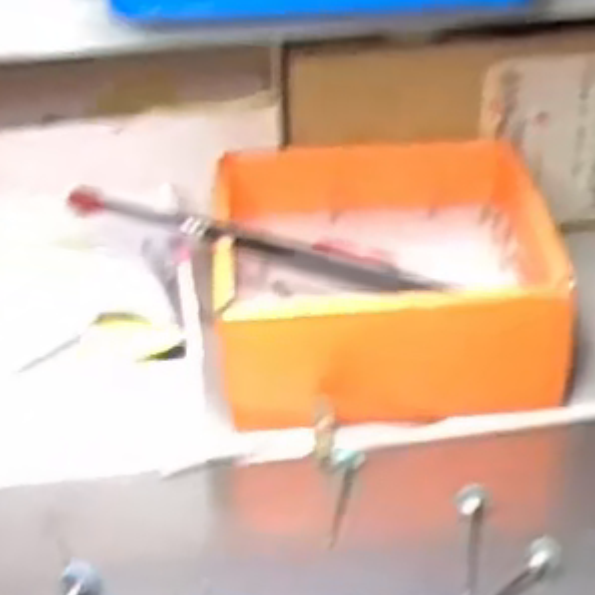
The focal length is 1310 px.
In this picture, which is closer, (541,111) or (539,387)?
(539,387)

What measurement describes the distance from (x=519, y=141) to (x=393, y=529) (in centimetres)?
20.1

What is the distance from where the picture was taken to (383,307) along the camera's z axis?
43.7 cm

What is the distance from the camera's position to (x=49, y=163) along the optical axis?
539 mm

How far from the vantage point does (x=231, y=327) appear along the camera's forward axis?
43.9 centimetres

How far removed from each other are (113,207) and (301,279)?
76 millimetres

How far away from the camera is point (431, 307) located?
1.445 feet

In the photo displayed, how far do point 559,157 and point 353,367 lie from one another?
158mm

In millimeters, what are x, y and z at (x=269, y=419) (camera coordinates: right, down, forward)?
(-10, 42, 457)

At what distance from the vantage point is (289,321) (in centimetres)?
43.8

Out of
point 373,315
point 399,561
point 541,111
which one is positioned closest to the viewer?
point 399,561

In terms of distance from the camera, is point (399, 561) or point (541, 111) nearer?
point (399, 561)

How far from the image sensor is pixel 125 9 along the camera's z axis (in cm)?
40.8

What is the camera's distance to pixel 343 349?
445mm

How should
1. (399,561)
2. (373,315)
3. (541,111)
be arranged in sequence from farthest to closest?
(541,111), (373,315), (399,561)

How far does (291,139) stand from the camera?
554 mm

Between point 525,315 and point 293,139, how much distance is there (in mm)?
154

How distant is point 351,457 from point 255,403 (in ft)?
0.13

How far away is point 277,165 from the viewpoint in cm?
54.0

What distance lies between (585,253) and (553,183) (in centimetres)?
3.3

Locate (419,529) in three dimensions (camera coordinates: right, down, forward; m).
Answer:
(0.038, 0.073, 0.407)

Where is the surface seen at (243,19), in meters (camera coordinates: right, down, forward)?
(-0.017, -0.087, 0.414)
